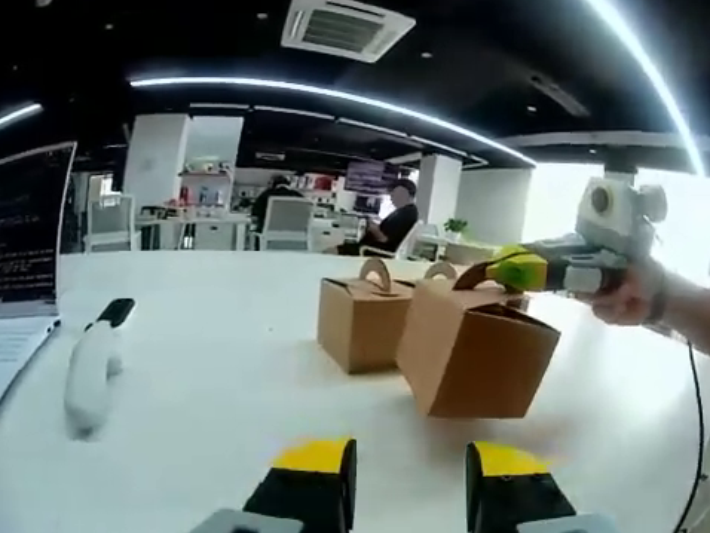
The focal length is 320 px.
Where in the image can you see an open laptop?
[2,251]

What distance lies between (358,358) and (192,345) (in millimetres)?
204

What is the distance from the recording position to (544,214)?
14.226ft

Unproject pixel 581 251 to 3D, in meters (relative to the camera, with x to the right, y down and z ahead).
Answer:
(0.203, -0.019, 0.231)

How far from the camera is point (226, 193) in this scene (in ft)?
11.691

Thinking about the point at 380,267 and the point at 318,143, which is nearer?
the point at 380,267

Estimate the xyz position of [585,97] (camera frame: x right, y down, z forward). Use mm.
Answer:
(2351, -1956, 2341)

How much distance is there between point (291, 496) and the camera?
0.207 feet

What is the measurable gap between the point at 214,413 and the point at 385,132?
5.445 m

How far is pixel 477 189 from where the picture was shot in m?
5.340

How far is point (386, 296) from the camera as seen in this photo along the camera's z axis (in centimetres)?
33.2

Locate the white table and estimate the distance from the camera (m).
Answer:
(187, 466), 0.157 m

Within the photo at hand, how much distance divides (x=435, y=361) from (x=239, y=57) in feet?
12.400

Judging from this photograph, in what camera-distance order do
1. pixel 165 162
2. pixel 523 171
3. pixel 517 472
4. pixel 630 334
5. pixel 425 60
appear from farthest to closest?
pixel 523 171, pixel 165 162, pixel 425 60, pixel 630 334, pixel 517 472

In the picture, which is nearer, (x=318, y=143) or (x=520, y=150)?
(x=520, y=150)

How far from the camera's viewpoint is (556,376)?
1.096 feet

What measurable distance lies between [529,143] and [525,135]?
0.134m

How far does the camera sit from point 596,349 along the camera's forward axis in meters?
0.435

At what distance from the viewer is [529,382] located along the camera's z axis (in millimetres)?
201
